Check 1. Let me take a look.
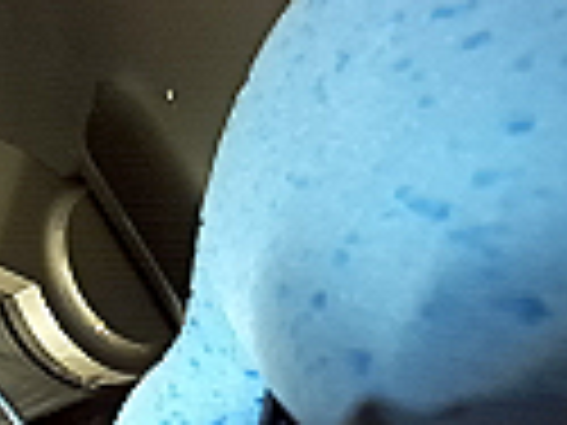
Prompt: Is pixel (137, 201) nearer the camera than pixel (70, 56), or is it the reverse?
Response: pixel (137, 201)

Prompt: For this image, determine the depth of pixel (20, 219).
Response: 18 cm

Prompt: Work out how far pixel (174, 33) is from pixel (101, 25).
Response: 6 cm

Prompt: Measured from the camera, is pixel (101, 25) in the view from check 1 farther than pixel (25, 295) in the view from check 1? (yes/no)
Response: yes

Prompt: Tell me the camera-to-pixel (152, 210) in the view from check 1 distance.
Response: 23 cm

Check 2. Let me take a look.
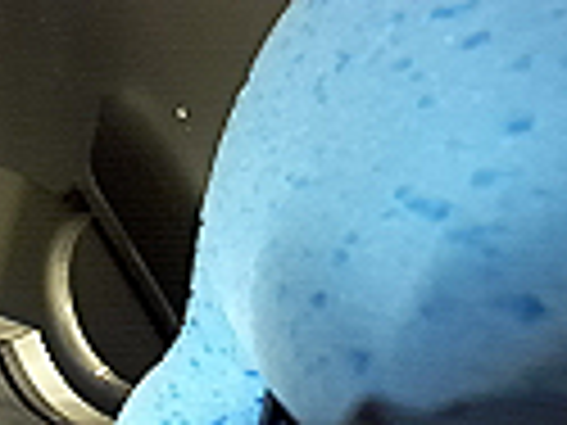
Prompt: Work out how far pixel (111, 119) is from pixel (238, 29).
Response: 9 cm

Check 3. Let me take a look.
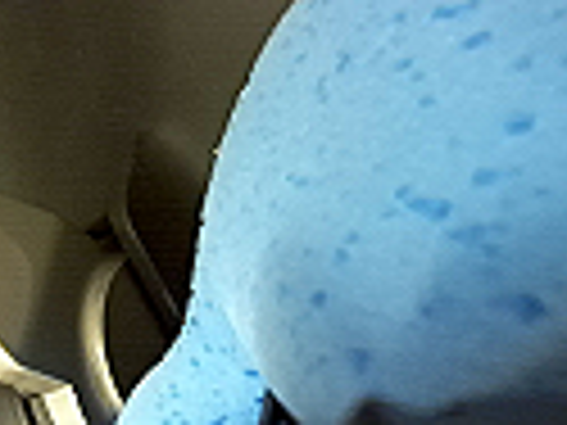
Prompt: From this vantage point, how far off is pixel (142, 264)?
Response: 20 cm

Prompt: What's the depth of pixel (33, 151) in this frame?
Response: 29 cm

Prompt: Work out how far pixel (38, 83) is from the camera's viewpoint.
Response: 28 cm

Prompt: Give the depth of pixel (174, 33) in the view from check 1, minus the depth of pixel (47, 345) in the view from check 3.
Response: 9 cm

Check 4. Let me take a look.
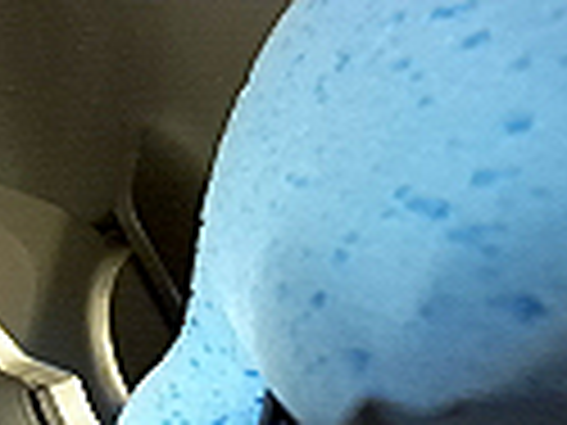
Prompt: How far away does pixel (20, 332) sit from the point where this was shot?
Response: 14 cm

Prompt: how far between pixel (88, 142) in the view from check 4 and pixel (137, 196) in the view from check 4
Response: 11 cm

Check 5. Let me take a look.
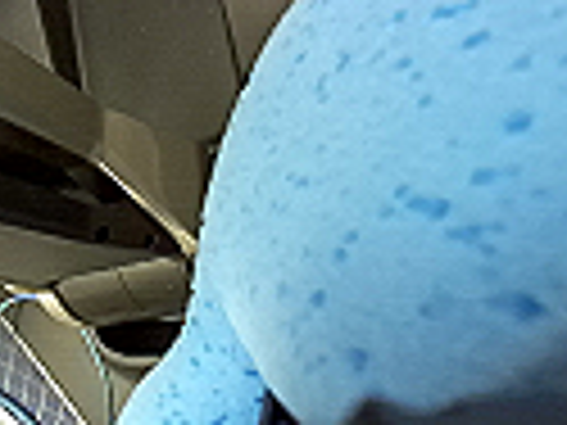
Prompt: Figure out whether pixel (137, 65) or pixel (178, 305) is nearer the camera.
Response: pixel (178, 305)

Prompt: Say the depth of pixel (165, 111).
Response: 39 cm

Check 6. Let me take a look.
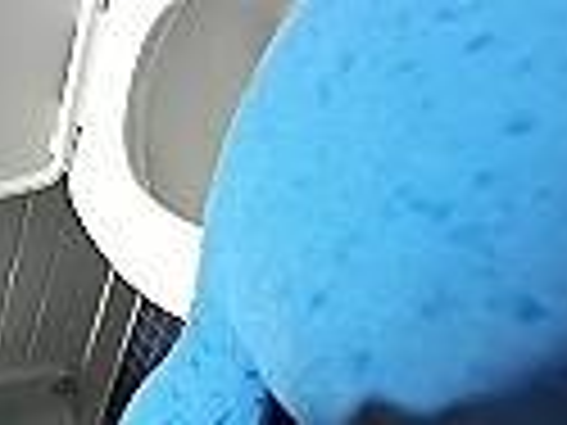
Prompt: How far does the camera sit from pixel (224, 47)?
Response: 45 cm

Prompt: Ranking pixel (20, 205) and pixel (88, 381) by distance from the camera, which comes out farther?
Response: pixel (88, 381)

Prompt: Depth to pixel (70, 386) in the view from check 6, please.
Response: 99 cm

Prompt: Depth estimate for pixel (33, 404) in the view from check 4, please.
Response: 16 cm

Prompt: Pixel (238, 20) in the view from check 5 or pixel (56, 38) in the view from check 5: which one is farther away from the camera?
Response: pixel (56, 38) in the view from check 5

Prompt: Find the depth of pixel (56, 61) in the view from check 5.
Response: 39 cm

